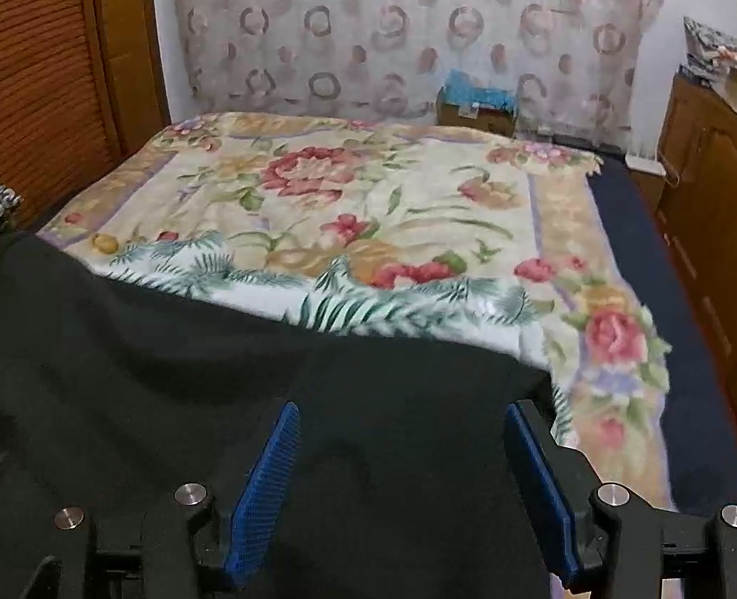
> Can you estimate how far point (x=52, y=51) is from point (x=136, y=536)?
(A) 253.2 cm
(B) 121.4 cm
(C) 175.3 cm
(D) 365.6 cm
(B) 121.4 cm
> I want to know how far point (x=345, y=1) is from the camera.
(A) 155.9 cm
(B) 84.7 cm
(A) 155.9 cm
> Point (x=256, y=13) vs point (x=166, y=579), which is nearer the lens?
(A) point (x=166, y=579)
(B) point (x=256, y=13)
(A) point (x=166, y=579)
> What's the depth to point (x=430, y=43)?
(A) 300.5 cm
(B) 86.8 cm
(C) 161.5 cm
(C) 161.5 cm
> camera to point (x=136, y=536) distance pls
(A) 6.9 cm
(B) 11.7 cm
(A) 6.9 cm
> For this photo, is point (x=52, y=51) or point (x=75, y=111) closer to the camera?
(A) point (x=75, y=111)
(B) point (x=52, y=51)
(B) point (x=52, y=51)
